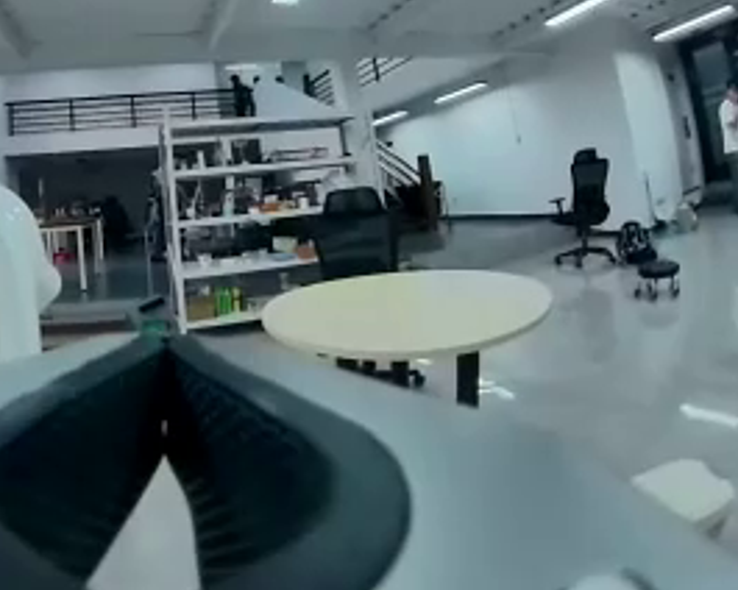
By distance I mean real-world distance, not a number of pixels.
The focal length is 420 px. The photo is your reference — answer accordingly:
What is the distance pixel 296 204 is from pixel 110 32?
2411 millimetres

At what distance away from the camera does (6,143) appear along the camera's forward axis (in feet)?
11.731

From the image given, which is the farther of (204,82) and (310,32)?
(204,82)

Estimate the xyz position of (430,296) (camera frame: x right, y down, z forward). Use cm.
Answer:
(22.2, 0.7, 169.7)

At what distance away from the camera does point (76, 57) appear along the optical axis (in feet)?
8.871

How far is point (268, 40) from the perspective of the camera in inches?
143.85

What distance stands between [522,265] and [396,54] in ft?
9.070

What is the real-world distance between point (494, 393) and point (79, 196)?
4880 millimetres

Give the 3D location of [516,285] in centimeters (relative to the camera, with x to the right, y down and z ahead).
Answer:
(53.3, -1.7, 167.6)

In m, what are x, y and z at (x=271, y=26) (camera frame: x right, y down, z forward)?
(-0.792, -2.619, 3.564)

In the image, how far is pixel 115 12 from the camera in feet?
7.925

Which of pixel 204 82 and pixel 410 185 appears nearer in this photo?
pixel 204 82

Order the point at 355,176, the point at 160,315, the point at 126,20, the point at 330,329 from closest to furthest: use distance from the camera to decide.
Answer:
the point at 330,329
the point at 126,20
the point at 160,315
the point at 355,176

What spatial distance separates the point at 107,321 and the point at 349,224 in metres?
2.279

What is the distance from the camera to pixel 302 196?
3.807 metres

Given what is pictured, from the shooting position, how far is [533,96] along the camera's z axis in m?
5.693

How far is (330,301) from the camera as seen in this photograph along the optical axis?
5.579 ft

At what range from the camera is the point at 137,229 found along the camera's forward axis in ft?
16.133

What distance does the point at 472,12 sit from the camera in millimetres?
4218

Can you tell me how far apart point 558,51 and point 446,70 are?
1.511 m

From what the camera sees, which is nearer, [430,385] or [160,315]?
[430,385]

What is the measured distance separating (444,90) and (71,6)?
5026 mm

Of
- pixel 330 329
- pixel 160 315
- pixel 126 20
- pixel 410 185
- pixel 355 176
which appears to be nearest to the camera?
pixel 330 329
